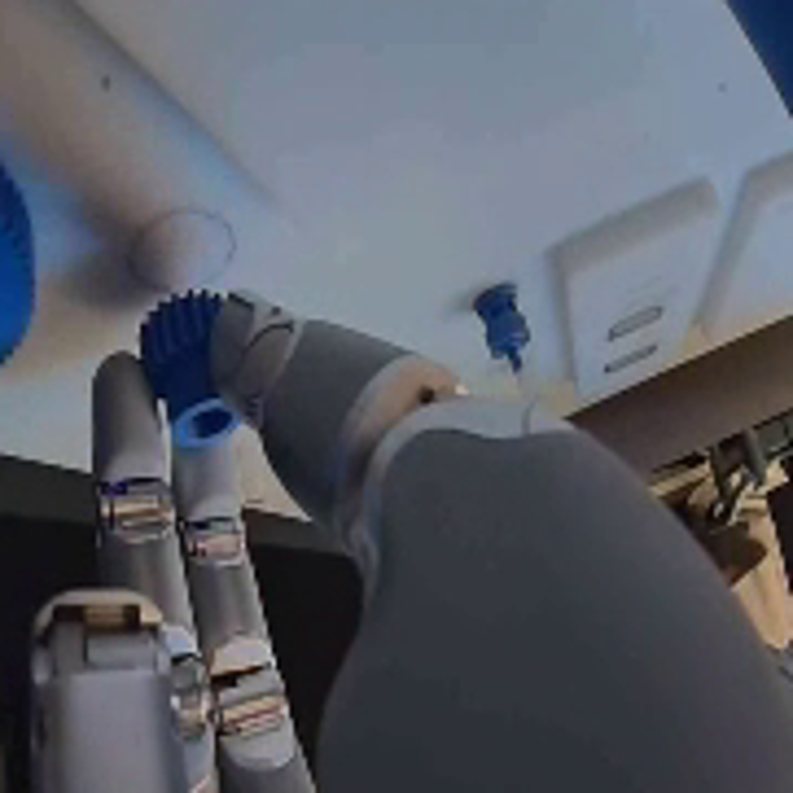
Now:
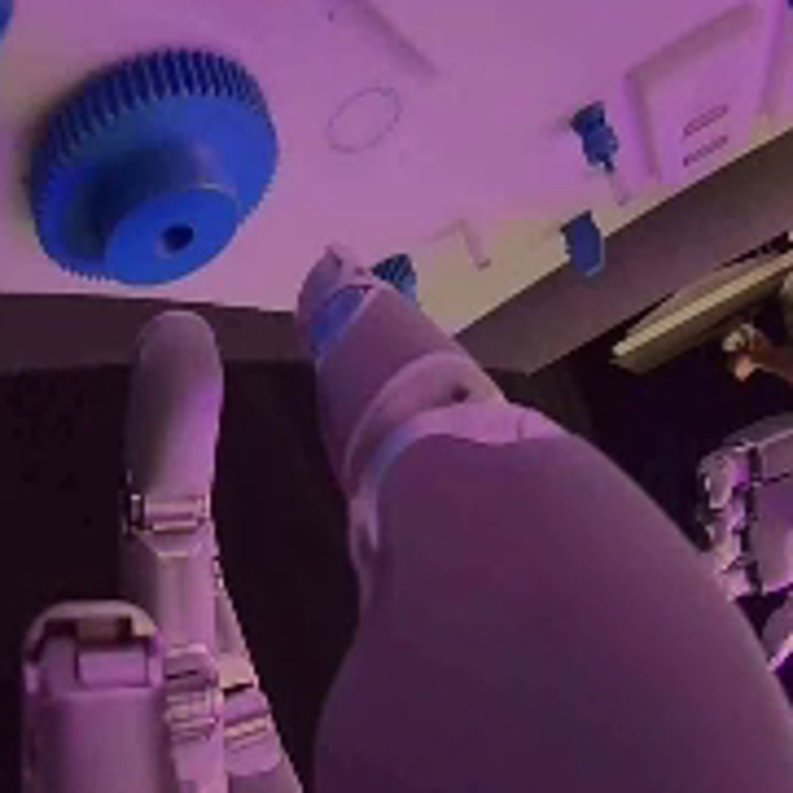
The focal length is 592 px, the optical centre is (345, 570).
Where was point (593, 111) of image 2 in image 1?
[503, 293]
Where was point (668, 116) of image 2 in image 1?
[592, 311]
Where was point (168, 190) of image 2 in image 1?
out of view
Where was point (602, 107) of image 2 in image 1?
[514, 289]
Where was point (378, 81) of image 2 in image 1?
[199, 201]
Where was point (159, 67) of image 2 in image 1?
out of view
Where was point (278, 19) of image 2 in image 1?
[32, 83]
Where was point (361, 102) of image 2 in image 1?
[176, 229]
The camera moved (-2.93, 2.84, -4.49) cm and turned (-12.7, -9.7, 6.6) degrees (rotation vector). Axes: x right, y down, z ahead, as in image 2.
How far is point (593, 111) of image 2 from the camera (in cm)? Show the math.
Match in image 1: (503, 293)
Lens distortion: too large to triangulate
Depth by eye ≈ 18.5 cm
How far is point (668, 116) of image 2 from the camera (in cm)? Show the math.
Match in image 1: (592, 311)
Lens distortion: too large to triangulate
Depth by eye ≈ 19.0 cm
